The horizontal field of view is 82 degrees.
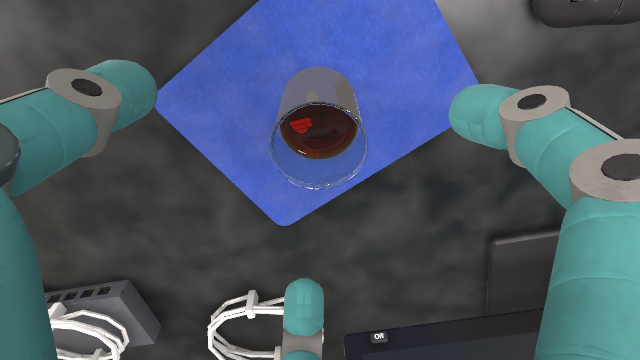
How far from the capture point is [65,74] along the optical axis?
11.0 cm

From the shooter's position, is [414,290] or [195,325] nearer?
[414,290]

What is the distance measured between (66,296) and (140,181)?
0.217 m

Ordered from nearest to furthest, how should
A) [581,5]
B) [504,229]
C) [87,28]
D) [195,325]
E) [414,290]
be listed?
1. [581,5]
2. [87,28]
3. [504,229]
4. [414,290]
5. [195,325]

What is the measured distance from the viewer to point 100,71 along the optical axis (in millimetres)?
120

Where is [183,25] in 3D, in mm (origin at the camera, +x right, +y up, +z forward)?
(-118, 134, 319)

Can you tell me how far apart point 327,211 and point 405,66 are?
182 millimetres

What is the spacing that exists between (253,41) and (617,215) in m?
0.304

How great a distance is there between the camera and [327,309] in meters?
0.523

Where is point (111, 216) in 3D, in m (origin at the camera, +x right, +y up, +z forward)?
(-0.244, -0.043, 0.432)

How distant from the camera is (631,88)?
35.1cm

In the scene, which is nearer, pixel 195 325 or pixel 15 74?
pixel 15 74

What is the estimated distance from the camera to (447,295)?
50.8cm

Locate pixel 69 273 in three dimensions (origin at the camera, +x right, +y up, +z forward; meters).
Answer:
(-0.328, -0.122, 0.483)

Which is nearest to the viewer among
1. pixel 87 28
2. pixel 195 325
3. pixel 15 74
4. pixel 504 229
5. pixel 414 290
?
pixel 87 28

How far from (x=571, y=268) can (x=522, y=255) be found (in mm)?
432

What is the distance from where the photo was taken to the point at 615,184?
79mm

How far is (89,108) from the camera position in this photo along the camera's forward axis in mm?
106

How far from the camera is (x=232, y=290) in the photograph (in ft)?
1.645

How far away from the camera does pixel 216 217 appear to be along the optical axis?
43.3cm

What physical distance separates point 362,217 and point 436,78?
17.6 cm

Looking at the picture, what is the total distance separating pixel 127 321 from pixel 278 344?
0.217m

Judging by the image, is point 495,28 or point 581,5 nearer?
point 581,5
